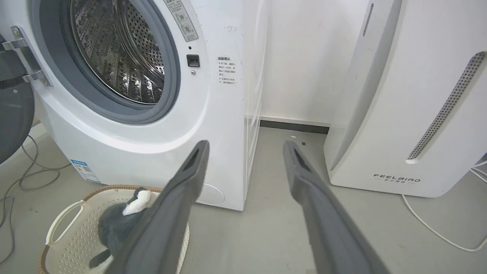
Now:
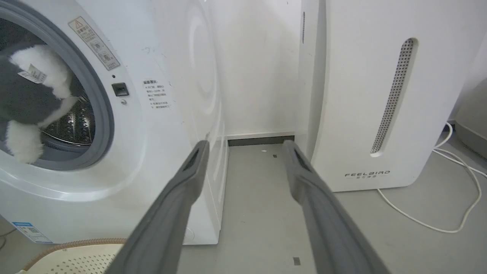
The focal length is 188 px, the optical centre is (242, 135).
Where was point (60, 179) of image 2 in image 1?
[121, 130]
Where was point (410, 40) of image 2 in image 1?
[481, 53]
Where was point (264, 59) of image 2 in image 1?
[315, 45]
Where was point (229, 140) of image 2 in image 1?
[261, 121]
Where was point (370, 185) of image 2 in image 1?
[395, 189]
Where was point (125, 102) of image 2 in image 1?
[195, 73]
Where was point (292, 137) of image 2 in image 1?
[326, 128]
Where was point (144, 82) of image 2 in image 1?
[219, 58]
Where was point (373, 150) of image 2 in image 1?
[409, 156]
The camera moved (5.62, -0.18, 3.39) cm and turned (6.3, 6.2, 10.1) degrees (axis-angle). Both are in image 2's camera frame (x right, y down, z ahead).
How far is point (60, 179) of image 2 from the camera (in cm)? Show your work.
In image 1: (121, 130)
Lens distortion: too large to triangulate
Depth by eye ≈ 42.2 cm
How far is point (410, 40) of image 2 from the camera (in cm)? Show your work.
In image 1: (481, 53)
Lens distortion: too large to triangulate
Depth by eye ≈ 37.8 cm
